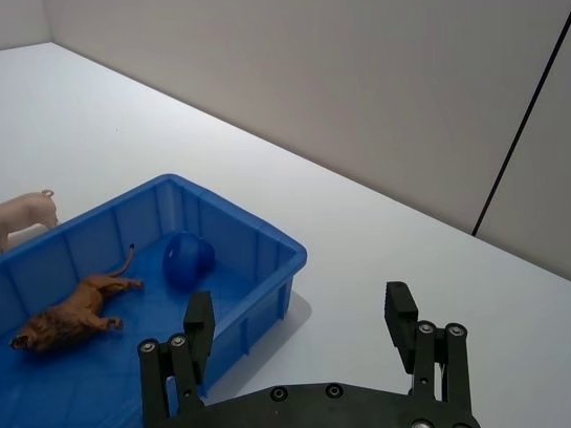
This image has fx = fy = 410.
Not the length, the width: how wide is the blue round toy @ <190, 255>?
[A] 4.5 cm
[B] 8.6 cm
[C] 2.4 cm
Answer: A
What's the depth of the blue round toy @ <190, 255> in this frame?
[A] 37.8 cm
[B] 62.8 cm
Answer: A
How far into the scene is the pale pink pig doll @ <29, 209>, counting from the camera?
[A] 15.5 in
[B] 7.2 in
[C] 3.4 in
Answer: A
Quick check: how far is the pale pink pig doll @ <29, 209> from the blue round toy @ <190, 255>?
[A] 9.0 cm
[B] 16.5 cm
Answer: B
